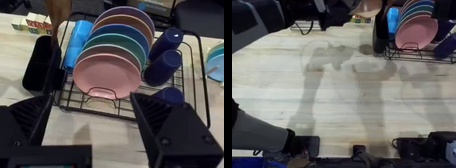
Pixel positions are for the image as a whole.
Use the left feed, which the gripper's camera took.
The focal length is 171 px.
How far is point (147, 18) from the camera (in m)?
0.428
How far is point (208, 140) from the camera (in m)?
0.107
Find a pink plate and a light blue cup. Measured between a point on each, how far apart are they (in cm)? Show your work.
Pink plate: at (107, 74), depth ≈ 45.2 cm
Light blue cup: at (76, 42), depth ≈ 48.9 cm
Difference in the image plane ≈ 12.6 cm
Depth difference = 48.9 − 45.2 = 3.7 cm
Distance = √(difference in the image plane² + depth difference²) = √(12.6² + 3.7²) = 13.1 cm
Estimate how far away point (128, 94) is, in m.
0.483
